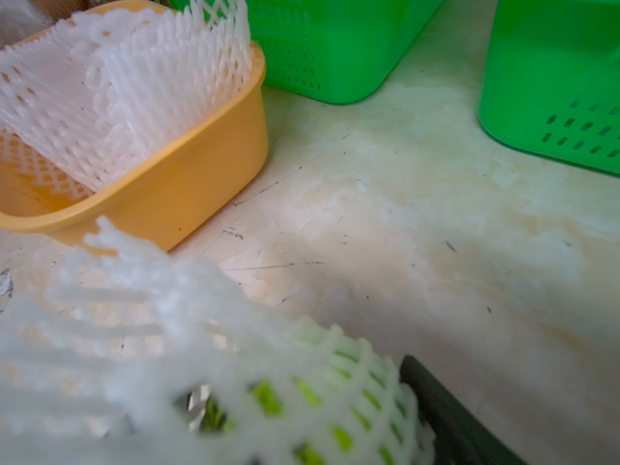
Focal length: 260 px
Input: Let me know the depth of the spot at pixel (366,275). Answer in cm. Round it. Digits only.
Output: 15
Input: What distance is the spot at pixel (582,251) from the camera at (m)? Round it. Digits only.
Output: 0.15
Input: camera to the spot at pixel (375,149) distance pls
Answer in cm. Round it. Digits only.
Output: 20
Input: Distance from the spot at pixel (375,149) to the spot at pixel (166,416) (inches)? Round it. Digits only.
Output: 7
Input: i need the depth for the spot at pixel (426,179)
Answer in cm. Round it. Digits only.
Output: 18
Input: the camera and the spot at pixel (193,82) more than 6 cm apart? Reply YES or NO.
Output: YES
